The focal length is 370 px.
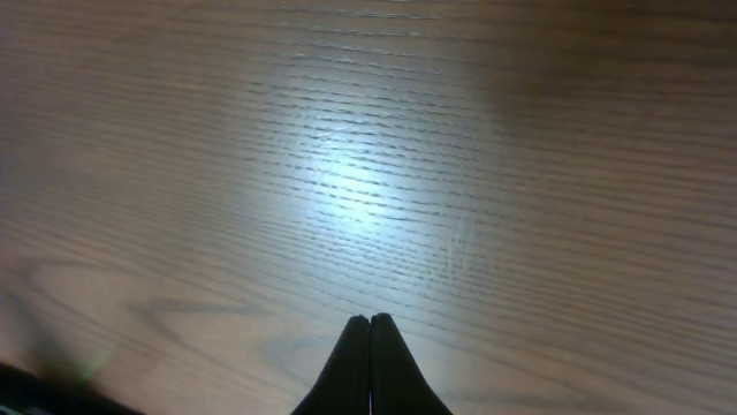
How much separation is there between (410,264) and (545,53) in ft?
0.33

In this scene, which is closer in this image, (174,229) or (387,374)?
(387,374)

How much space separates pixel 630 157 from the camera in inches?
4.87

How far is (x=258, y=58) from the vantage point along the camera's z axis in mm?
143

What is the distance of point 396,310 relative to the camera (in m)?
0.19

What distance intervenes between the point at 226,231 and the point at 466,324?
0.13m

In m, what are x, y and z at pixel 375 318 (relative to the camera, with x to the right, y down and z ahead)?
(0.003, 0.027, 0.088)

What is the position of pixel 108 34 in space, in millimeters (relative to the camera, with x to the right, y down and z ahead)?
(-108, -72, 156)

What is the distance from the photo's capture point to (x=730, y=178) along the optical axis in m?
0.12

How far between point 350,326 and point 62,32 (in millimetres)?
182

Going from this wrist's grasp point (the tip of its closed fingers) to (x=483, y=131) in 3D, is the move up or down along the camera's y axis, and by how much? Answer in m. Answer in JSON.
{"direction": "up", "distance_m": 0.061}

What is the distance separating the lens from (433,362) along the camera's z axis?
201 mm

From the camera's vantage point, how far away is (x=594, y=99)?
0.12m

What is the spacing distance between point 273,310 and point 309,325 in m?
0.02

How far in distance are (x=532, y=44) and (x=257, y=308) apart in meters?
0.19

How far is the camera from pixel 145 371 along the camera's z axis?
0.30 meters

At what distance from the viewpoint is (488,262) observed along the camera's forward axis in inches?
6.28

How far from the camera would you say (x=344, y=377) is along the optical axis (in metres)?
0.06

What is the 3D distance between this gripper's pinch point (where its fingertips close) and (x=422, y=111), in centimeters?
8.3

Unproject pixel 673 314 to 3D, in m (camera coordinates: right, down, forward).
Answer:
(0.123, 0.043, 0.148)

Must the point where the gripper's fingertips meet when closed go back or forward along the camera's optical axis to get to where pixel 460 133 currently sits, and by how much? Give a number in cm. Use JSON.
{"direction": "forward", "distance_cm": 4.1}

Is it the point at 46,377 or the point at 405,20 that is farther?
the point at 46,377

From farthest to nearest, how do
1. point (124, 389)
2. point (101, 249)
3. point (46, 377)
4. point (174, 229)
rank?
point (46, 377)
point (124, 389)
point (101, 249)
point (174, 229)

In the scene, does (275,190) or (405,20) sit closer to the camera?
(405,20)

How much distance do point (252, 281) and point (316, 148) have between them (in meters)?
0.10

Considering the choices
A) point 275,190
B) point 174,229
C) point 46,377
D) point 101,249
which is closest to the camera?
point 275,190

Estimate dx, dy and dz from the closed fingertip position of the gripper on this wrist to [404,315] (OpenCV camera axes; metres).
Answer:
(0.020, 0.020, 0.094)
